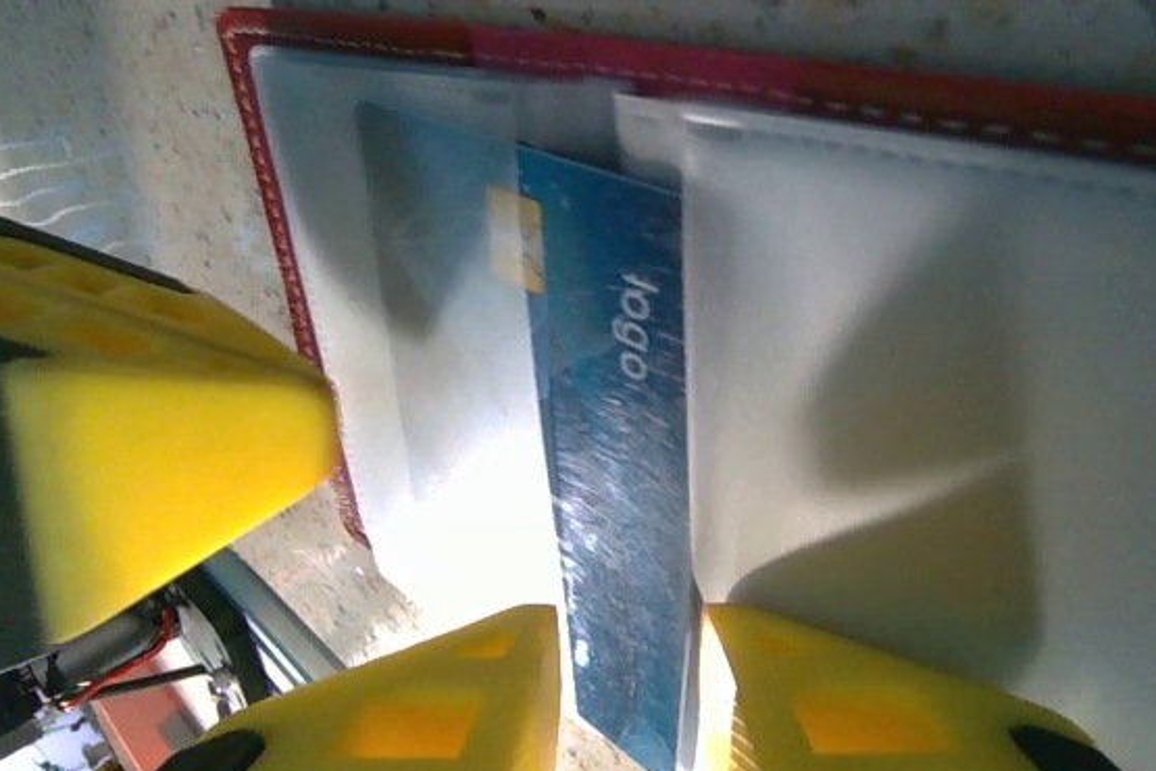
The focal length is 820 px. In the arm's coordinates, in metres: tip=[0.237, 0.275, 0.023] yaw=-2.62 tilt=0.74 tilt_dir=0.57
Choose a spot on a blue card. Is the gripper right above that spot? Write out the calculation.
Blue card: pixel (615, 480)
Where the gripper would land: (667, 612)
Error right in the picture ≈ -0.009 m
Error up in the picture ≈ 0.015 m
Picture right, in the arm's axes = (cos(yaw), sin(yaw)) = (cos(-2.62), sin(-2.62)) = (-0.867, -0.498)
Picture up, in the arm's axes = (-sin(yaw), cos(yaw)) = (0.498, -0.867)
Move = error right × picture right + error up × picture up = -0.009 × (-0.867, -0.498) + 0.015 × (0.498, -0.867) = (0.015, -0.009) m
Goal = tip + move = (0.237, 0.275) + (0.015, -0.009) = (0.252, 0.266) m
Length of the move = √(0.015² + (-0.009)²) = 0.017 m
Lined up (within 0.02 m)? 0.017 < 0.02, so yes
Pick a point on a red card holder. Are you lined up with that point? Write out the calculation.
Red card holder: pixel (823, 84)
Where the gripper would land: (667, 612)
Error right in the picture ≈ 0.010 m
Error up in the picture ≈ 0.062 m
Picture right, in the arm's axes = (cos(yaw), sin(yaw)) = (cos(-2.62), sin(-2.62)) = (-0.867, -0.498)
Picture up, in the arm's axes = (-sin(yaw), cos(yaw)) = (0.498, -0.867)
Move = error right × picture right + error up × picture up = 0.010 × (-0.867, -0.498) + 0.062 × (0.498, -0.867) = (0.022, -0.059) m
Goal = tip + move = (0.237, 0.275) + (0.022, -0.059) = (0.259, 0.216) m
Length of the move = √(0.022² + (-0.059)²) = 0.063 m
Lined up (within 0.02 m)? 0.063 ≥ 0.02, so no
